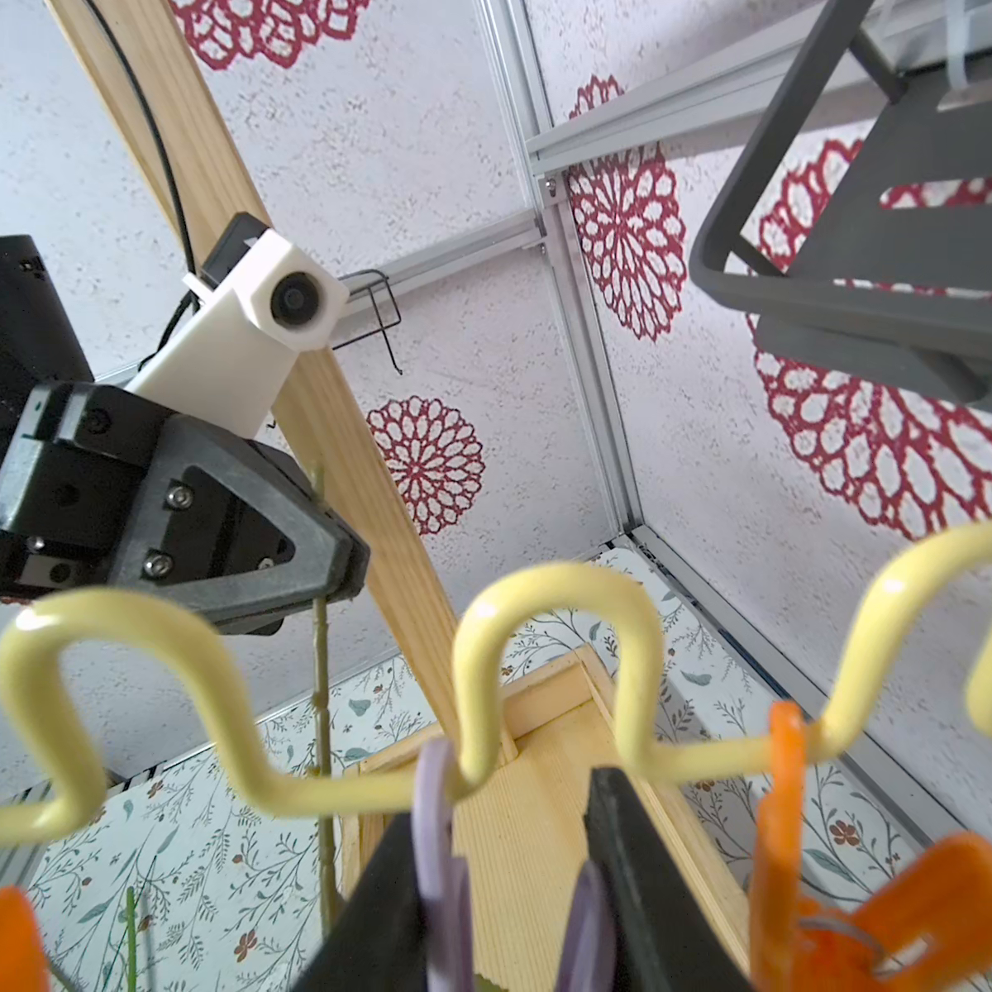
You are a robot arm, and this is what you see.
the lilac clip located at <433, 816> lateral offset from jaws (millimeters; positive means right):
-12
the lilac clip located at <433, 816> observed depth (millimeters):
74
